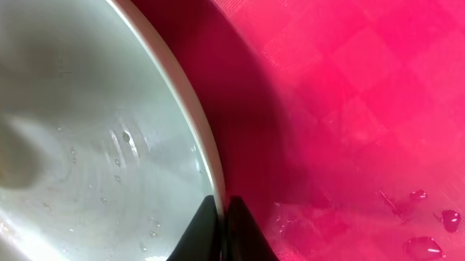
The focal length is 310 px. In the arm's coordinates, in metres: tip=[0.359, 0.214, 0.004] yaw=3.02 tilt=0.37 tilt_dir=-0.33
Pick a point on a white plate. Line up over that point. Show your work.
White plate: pixel (87, 153)
Where the gripper would land: (234, 188)
Error right in the image ≈ -0.057 m
Error up in the image ≈ 0.004 m
Image right, in the arm's axes = (cos(yaw), sin(yaw)) = (cos(3.02), sin(3.02)) = (-0.993, 0.121)
Image up, in the arm's axes = (-sin(yaw), cos(yaw)) = (-0.121, -0.993)
Move = error right · image right + error up · image up = -0.057 · (-0.993, 0.121) + 0.004 · (-0.121, -0.993) = (0.056, -0.011) m
New position = tip + move = (0.359, 0.214) + (0.056, -0.011) = (0.415, 0.203) m
Length of the move = √(0.056² + (-0.011)²) = 0.057 m
Already lined up (within 0.02 m)? 0.057 ≥ 0.02, so no
